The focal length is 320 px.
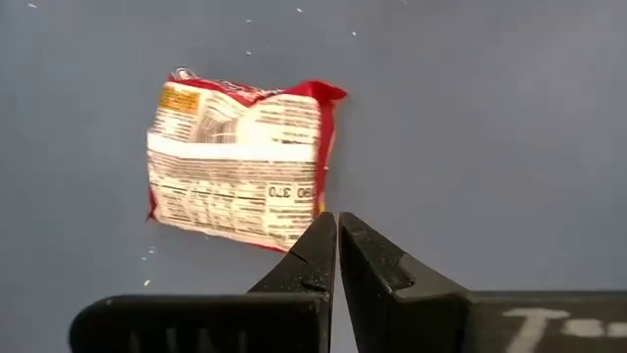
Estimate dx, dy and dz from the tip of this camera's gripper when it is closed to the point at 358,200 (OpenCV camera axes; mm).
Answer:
(18, -3, 95)

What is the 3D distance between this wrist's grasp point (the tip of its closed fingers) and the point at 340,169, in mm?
102

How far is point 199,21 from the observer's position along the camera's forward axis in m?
0.243

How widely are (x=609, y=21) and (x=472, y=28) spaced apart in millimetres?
67

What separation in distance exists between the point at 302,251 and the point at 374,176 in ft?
0.439

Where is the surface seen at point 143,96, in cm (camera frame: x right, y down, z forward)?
(-13.6, -6.4, 25.5)

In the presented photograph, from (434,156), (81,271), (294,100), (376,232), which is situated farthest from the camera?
(81,271)

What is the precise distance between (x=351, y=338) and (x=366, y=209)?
0.272ft

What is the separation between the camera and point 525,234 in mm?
177

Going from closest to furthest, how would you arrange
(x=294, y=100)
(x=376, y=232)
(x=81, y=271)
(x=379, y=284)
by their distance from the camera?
(x=379, y=284) → (x=376, y=232) → (x=294, y=100) → (x=81, y=271)

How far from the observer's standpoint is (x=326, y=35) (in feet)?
0.702

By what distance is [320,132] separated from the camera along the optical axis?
166mm

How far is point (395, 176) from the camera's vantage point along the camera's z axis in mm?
198

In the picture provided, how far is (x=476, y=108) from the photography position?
0.611 ft

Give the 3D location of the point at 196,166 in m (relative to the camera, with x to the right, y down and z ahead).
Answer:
(-0.067, -0.006, 0.185)

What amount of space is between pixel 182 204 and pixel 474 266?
0.175 m

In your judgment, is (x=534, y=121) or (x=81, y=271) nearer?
(x=534, y=121)

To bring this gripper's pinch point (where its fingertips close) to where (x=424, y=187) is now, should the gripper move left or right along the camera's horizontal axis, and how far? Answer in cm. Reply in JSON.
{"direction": "right", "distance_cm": 5.7}

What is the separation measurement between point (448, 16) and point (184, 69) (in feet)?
0.621

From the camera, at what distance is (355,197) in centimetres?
20.4

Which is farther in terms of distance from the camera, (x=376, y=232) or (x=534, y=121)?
(x=534, y=121)

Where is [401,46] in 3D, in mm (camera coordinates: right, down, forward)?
(56, -81, 200)

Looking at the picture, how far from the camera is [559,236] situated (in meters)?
0.172

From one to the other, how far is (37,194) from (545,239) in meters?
0.392

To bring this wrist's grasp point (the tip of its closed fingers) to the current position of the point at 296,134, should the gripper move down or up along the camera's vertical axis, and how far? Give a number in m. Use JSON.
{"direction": "up", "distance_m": 0.040}

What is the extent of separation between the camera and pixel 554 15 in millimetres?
177

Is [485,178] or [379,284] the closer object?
[379,284]
